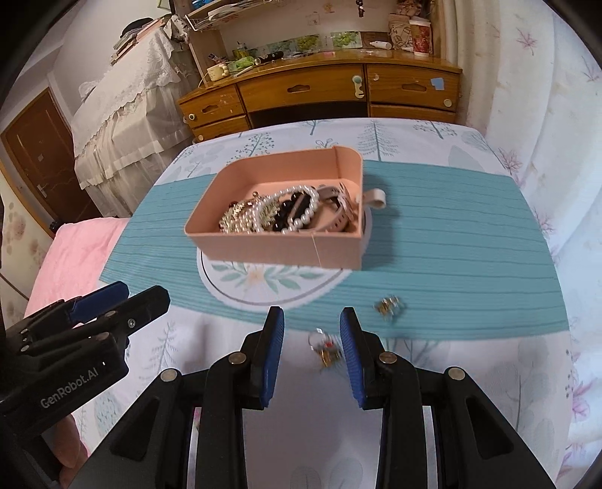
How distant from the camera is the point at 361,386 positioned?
6.6 centimetres

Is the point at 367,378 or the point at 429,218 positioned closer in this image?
the point at 367,378

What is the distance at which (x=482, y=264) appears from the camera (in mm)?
178

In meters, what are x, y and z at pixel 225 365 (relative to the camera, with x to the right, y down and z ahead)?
(-0.031, 0.038, 0.072)

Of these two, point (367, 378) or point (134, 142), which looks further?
point (134, 142)

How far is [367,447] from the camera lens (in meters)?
0.121

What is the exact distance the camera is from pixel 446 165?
26.4 cm

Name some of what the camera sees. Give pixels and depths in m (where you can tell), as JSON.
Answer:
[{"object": "round white emblem", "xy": [271, 282], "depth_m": 0.212}, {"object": "ring", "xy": [326, 348]}, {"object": "pearl bracelet", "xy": [301, 211]}, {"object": "pink box", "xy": [278, 250], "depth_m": 0.199}]

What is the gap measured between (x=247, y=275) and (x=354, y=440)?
17.6 centimetres

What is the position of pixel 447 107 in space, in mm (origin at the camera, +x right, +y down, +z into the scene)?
(497, -551, 595)

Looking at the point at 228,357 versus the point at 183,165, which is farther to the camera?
the point at 183,165

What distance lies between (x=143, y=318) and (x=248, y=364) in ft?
0.263

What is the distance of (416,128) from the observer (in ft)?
1.083

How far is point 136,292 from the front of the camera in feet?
0.795

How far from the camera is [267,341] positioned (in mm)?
89

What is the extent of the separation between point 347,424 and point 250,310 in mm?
128

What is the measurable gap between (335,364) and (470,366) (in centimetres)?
11.0

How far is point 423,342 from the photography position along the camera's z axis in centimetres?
15.6
